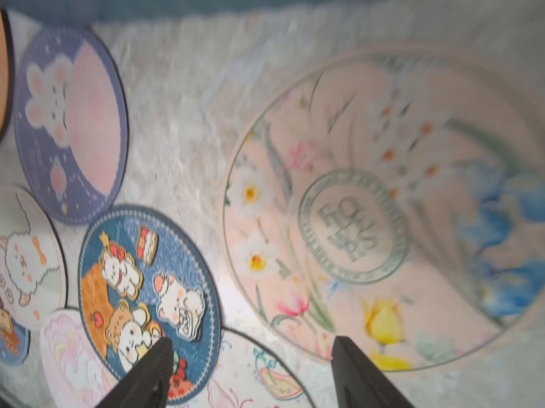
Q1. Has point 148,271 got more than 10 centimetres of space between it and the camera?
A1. Yes.

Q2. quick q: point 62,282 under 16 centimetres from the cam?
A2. No.

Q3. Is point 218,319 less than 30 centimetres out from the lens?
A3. Yes.

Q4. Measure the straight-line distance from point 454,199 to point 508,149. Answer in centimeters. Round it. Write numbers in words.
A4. Three centimetres.

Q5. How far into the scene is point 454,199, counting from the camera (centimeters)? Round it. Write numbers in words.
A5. Thirteen centimetres.

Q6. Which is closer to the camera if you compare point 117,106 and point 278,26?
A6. Point 278,26.

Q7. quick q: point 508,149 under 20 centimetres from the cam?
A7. Yes.

